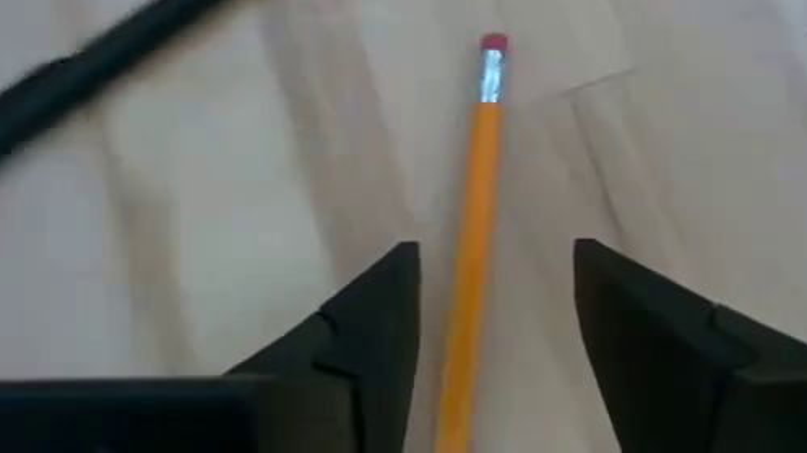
Input: Which way should the wrist camera pan, left or right, to push the black pen @ (148,23) out of the image soonest?
Output: right
Input: If a reach ended at the black pen @ (148,23) instead of the orange pencil @ (473,220), which way must the arm go to fix it, right or left?
Output: right
